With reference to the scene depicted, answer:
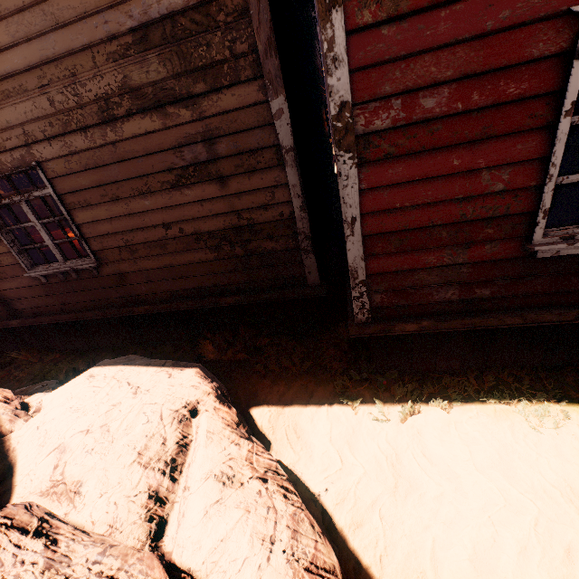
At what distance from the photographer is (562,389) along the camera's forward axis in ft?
10.4

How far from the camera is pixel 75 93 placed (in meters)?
3.27

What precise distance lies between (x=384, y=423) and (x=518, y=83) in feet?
10.7

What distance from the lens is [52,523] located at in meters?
1.90

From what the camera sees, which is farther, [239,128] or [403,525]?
[239,128]

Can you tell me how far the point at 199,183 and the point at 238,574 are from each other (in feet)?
12.1

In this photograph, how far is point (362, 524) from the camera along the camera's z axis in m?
2.57

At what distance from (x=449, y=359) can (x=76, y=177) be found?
17.5 ft

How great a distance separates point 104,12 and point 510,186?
412cm

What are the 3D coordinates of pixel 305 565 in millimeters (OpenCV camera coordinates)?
(101, 1766, 1850)

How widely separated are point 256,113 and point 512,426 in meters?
4.25

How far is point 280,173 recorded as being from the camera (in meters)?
3.43

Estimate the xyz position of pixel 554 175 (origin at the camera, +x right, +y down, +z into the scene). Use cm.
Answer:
(204, -88, 223)

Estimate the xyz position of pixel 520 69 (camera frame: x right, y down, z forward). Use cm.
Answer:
(157, -150, 197)

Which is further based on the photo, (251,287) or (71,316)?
(71,316)

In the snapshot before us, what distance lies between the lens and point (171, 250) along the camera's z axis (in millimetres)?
4211

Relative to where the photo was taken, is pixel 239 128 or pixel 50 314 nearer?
pixel 239 128

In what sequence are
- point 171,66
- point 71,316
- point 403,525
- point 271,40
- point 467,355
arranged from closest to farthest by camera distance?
point 403,525 → point 271,40 → point 171,66 → point 467,355 → point 71,316

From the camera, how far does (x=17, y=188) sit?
413 cm

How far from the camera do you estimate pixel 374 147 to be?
234cm

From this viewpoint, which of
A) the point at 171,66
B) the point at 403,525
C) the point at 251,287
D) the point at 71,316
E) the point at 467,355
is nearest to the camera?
the point at 403,525

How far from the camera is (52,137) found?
3.58 m

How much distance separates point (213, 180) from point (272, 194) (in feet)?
2.47
